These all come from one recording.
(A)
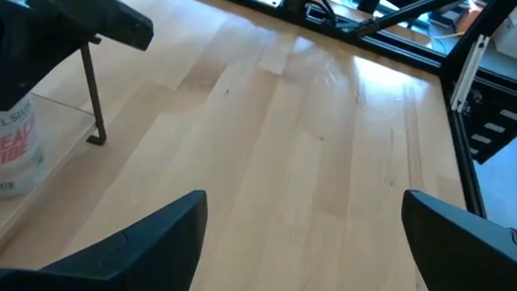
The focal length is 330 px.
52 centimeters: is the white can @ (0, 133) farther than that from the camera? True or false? false
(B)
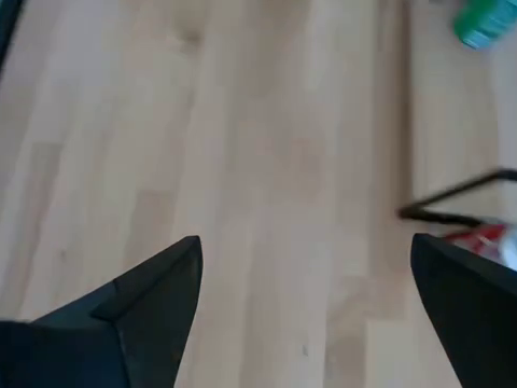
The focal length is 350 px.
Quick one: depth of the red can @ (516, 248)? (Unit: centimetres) 30.4 centimeters
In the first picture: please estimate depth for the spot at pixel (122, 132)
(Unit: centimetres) 43.0 centimeters
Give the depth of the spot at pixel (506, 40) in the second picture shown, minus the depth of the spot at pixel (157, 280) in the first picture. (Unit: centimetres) 38.5 centimeters
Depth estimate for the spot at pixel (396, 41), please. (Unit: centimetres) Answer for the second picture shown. 49.9 centimeters
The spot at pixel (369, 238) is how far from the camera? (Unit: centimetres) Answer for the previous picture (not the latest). 41.0 centimeters
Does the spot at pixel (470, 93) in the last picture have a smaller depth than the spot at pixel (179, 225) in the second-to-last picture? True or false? false
